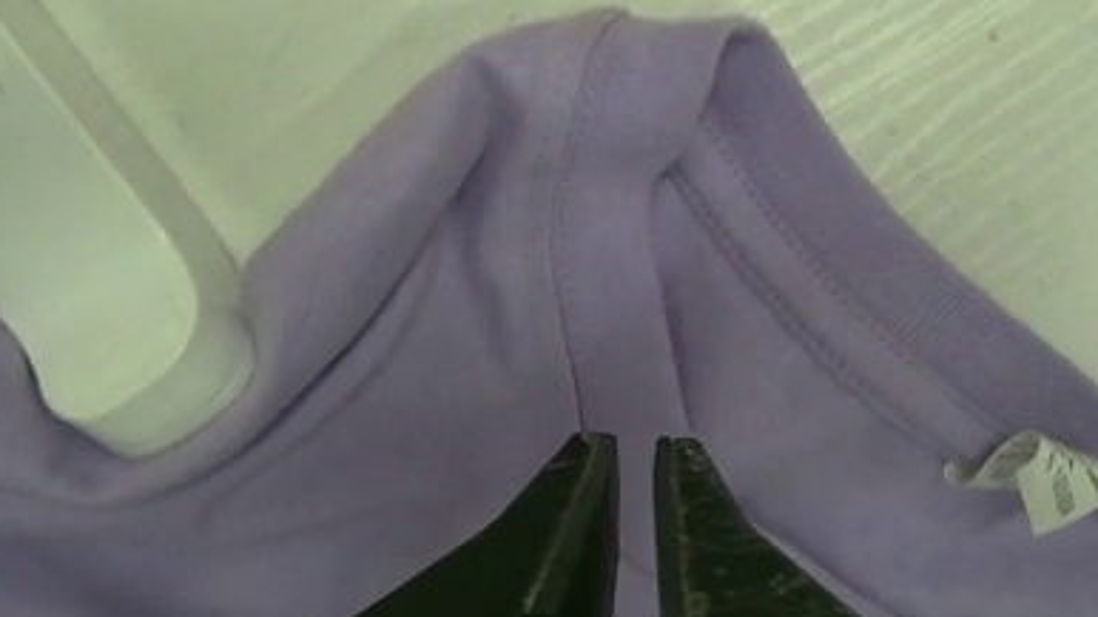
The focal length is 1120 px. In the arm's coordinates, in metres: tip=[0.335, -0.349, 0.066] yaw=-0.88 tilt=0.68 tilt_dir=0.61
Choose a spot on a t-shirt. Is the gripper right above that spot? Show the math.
T-shirt: pixel (613, 231)
Where the gripper would land: (624, 379)
Gap right in the image ~ -0.002 m
Gap up in the image ~ 0.025 m
Image right, in the arm's axes = (cos(yaw), sin(yaw)) = (cos(-0.88), sin(-0.88)) = (0.637, -0.771)
Image up, in the arm's axes = (-sin(yaw), cos(yaw)) = (0.771, 0.637)
Move = gap right * image right + gap up * image up = -0.002 * (0.637, -0.771) + 0.025 * (0.771, 0.637) = (0.018, 0.017) m
Target = tip + move = (0.335, -0.349) + (0.018, 0.017) = (0.353, -0.332) m
Length of the move = sqrt(0.018**2 + 0.017**2) = 0.025 m
Lined up (within 0.02 m)? 0.025 >= 0.02, so no
